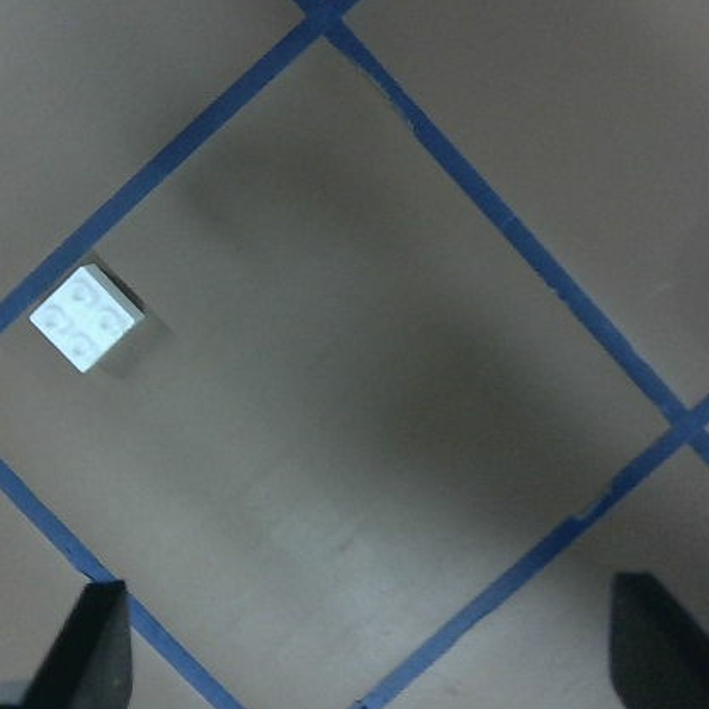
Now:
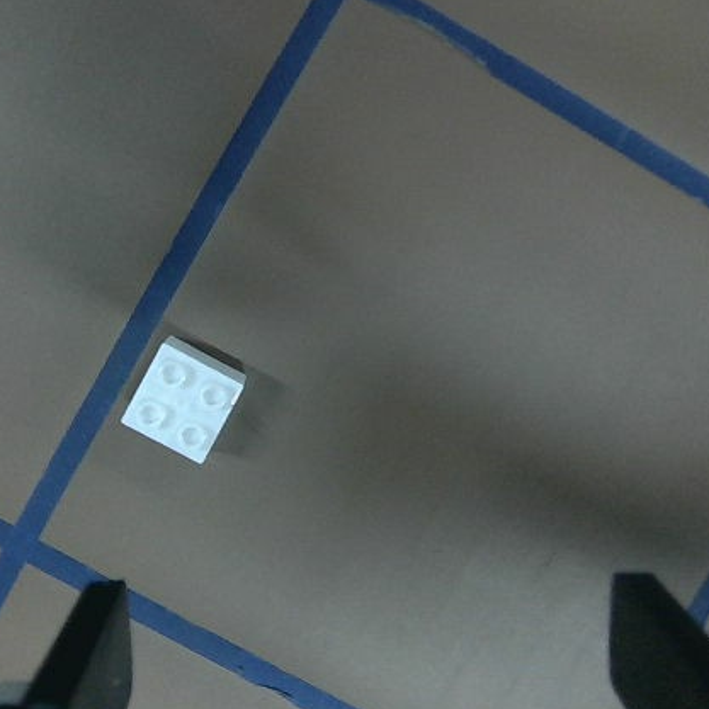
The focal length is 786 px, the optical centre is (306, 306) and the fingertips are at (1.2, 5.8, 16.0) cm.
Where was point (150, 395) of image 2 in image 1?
[58, 304]
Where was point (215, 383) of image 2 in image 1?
[112, 311]
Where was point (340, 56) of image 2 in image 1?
[298, 85]
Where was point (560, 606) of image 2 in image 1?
[343, 586]
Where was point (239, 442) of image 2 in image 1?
[120, 367]
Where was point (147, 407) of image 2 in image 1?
[52, 313]
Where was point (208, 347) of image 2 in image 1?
[120, 281]
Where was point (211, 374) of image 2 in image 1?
[111, 304]
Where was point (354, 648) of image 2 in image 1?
[165, 565]
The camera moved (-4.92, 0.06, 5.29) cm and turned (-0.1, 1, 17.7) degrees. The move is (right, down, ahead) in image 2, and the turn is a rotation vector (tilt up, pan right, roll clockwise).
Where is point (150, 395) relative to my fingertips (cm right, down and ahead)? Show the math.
Match in image 1: (58, 304)
Lens distortion: small
Corrected for the turn = (58, 304) rotated by (0.1, -1, -17.7) degrees = (54, 381)
Shift in x = 54 − 150 = -96 px
Pixels from centre = 54 − 306 = -252 px
Depth = (focal length × move right − pixels from centre × move ahead) / shift = (786 × (-4.92) − (-252) × 5.29) / (-96) = (-3867.12 − (-1333.08)) / (-96) = -2534.04 / (-96) = 26.4 cm
Right of the camera = (x − centre x) × depth / focal length = (150 − 306) × 26.4 / 786 = -5.2 cm
Down from the camera = (y − centre y) × depth / focal length = (395 − 306) × 26.4 / 786 = 3.0 cm
Offset = (right, down, depth) − fingertips = (-5.2, 3.0, 26.4) − (1.2, 5.8, 16.0) = (-6.4, -2.8, 10.4) cm
Between the fingers? no
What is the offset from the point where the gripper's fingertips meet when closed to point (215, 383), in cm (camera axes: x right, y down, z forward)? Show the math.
Match in image 1: (112, 311)
Lens distortion: small
Corrected for the turn = (112, 311) rotated by (0.1, -1, -17.7) degrees = (108, 371)
Shift in x = 108 − 215 = -107 px
Pixels from centre = 108 − 306 = -198 px
Depth = (focal length × move right − pixels from centre × move ahead) / shift = (786 × (-4.92) − (-198) × 5.29) / (-107) = (-3867.12 − (-1047.42)) / (-107) = -2819.7 / (-107) = 26.4 cm
Right of the camera = (x − centre x) × depth / focal length = (215 − 306) × 26.4 / 786 = -3.1 cm
Down from the camera = (y − centre y) × depth / focal length = (383 − 306) × 26.4 / 786 = 2.6 cm
Offset = (right, down, depth) − fingertips = (-3.1, 2.6, 26.4) − (1.2, 5.8, 16.0) = (-4.3, -3.2, 10.4) cm
Between the fingers? no
